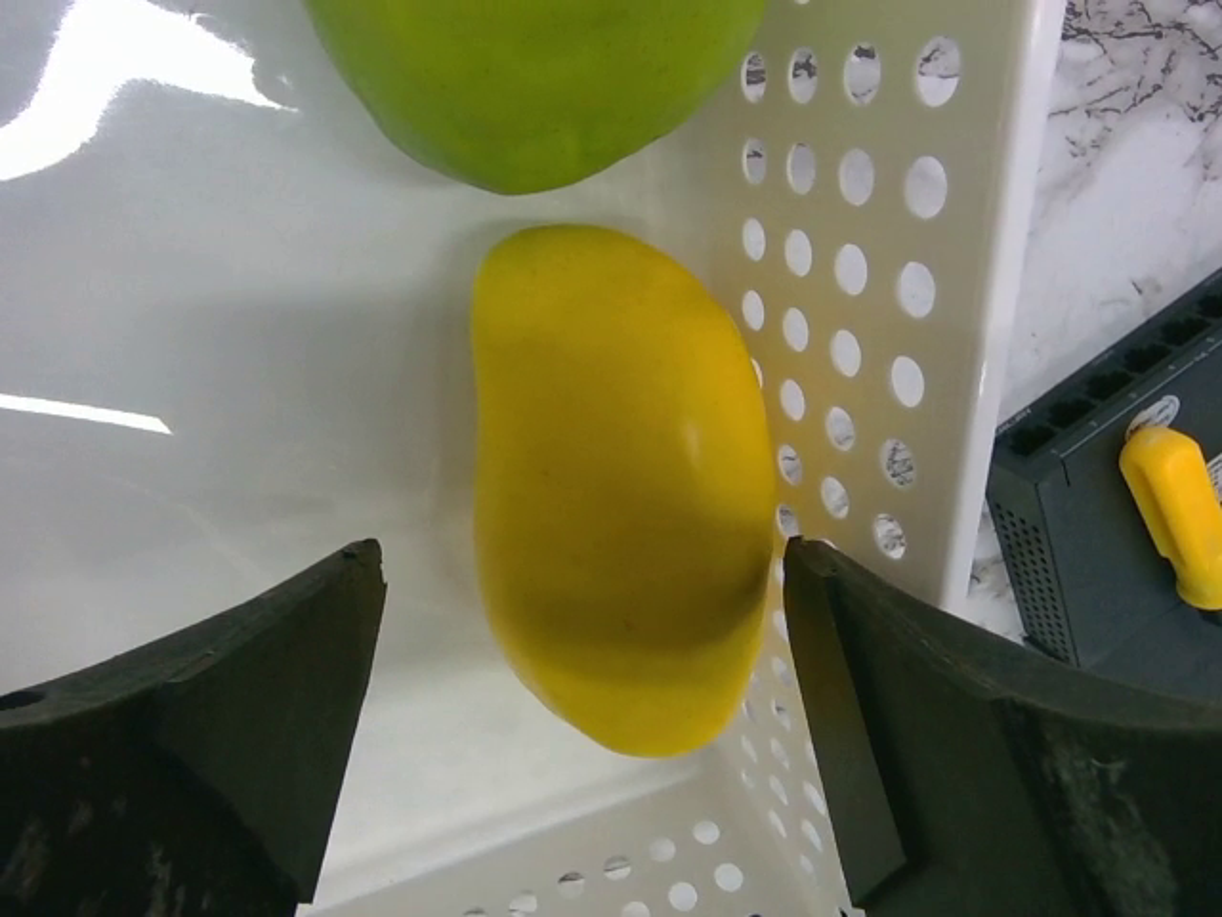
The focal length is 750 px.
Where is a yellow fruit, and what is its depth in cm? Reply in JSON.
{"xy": [623, 497], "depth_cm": 13.3}
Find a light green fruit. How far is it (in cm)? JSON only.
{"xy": [526, 79], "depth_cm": 9.2}
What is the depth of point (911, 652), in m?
0.09
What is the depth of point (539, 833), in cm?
23.4
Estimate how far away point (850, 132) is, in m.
0.12
